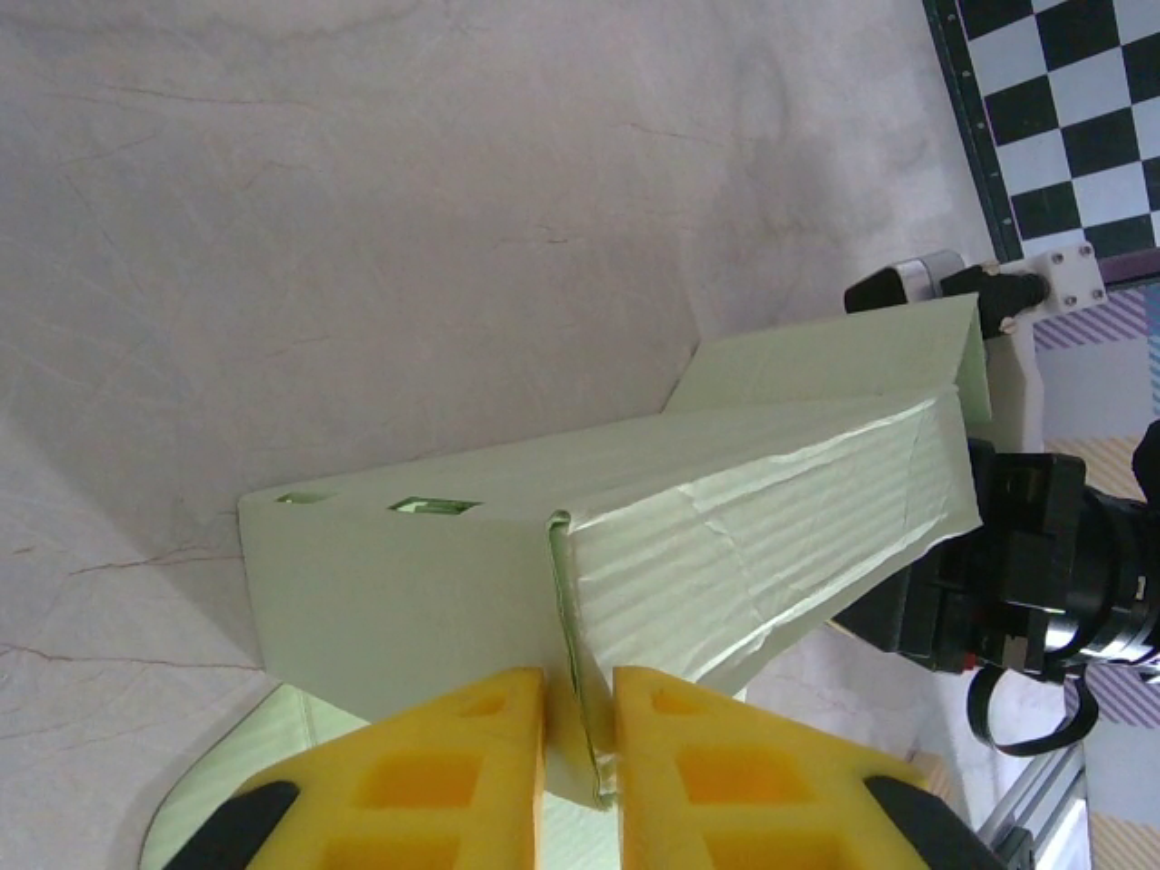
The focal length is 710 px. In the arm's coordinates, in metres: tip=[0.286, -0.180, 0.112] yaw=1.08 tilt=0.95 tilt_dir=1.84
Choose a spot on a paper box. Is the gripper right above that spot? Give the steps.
Paper box: at (675, 542)
Where the gripper would land: (419, 672)
Offset right in the image ≈ 0.017 m
Offset up in the image ≈ 0.021 m
Image right, in the arm's axes = (cos(yaw), sin(yaw)) = (cos(1.08), sin(1.08)) = (0.471, 0.882)
Image up, in the arm's axes = (-sin(yaw), cos(yaw)) = (-0.882, 0.471)
Move = offset right · image right + offset up · image up = 0.017 · (0.471, 0.882) + 0.021 · (-0.882, 0.471) = (-0.011, 0.025) m
Target = tip + move = (0.286, -0.180) + (-0.011, 0.025) = (0.275, -0.155) m
Distance to move = √((-0.011)² + 0.025²) = 0.027 m
Lined up (within 0.02 m)? 0.027 ≥ 0.02, so no
